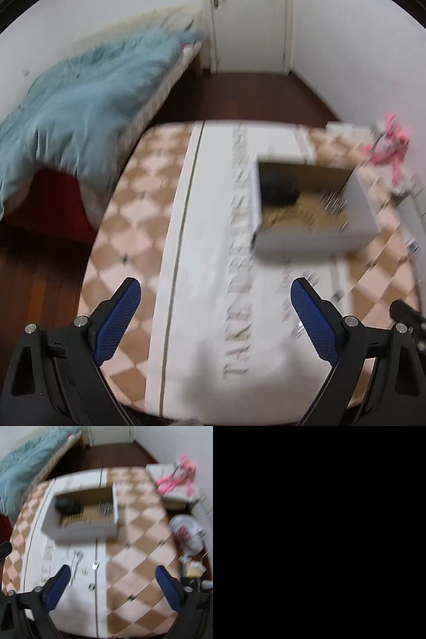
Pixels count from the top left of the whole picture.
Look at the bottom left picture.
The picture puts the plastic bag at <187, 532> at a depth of 51.0 cm.
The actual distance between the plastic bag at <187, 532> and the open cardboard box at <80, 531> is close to 58.8 cm.
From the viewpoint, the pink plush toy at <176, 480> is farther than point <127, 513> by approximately 34.6 cm.
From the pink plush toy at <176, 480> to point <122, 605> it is 87.2 cm.
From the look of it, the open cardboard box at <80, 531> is 23.6 cm from the camera.
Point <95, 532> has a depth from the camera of 24.3 cm.
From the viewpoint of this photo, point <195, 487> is 56.3 cm away.
